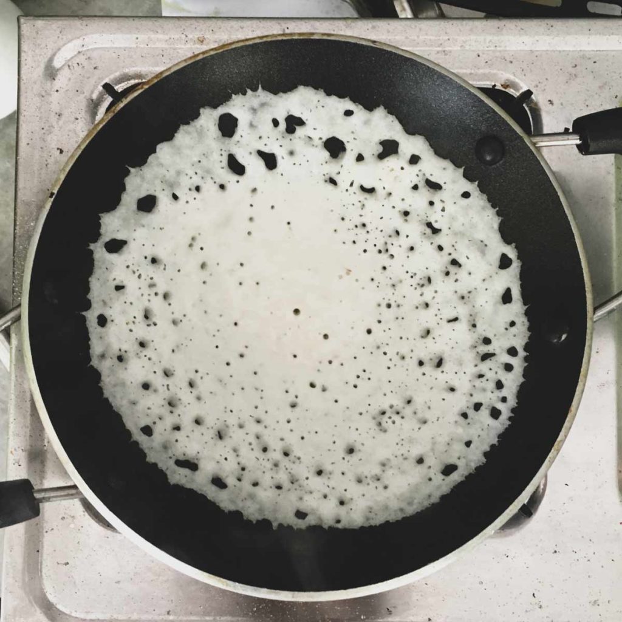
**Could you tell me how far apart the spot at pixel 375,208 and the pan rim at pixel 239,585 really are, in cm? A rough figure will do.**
Roughly 19 centimetres in a straight line.

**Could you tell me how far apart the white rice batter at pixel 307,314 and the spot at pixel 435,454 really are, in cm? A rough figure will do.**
Roughly 9 centimetres in a straight line.

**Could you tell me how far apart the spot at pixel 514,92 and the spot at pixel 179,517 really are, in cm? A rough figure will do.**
Roughly 27 centimetres in a straight line.

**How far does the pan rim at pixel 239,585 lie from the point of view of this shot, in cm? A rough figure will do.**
The camera is 44 centimetres from the pan rim at pixel 239,585.

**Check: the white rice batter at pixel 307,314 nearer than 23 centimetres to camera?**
No.

